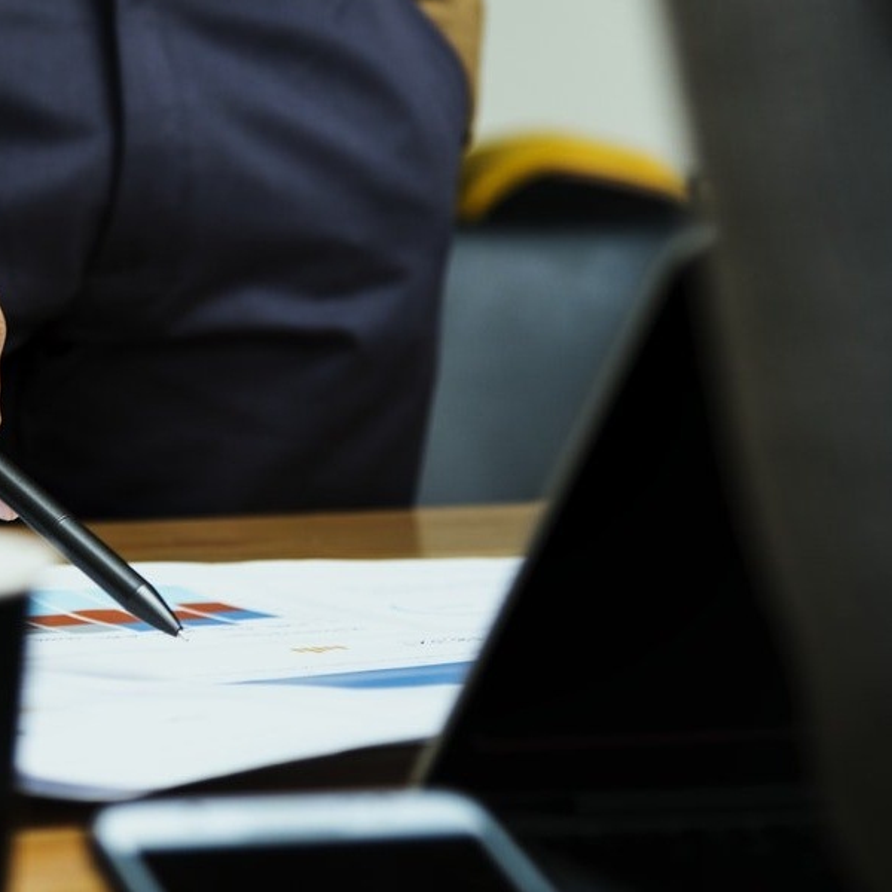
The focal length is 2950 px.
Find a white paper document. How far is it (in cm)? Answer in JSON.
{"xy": [247, 668], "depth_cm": 97.0}
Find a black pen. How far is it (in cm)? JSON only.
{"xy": [40, 507], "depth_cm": 102.8}
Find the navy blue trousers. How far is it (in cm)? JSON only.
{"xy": [89, 183], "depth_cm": 141.6}
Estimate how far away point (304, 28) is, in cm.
148.8
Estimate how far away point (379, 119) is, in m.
1.54
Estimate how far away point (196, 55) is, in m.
1.45
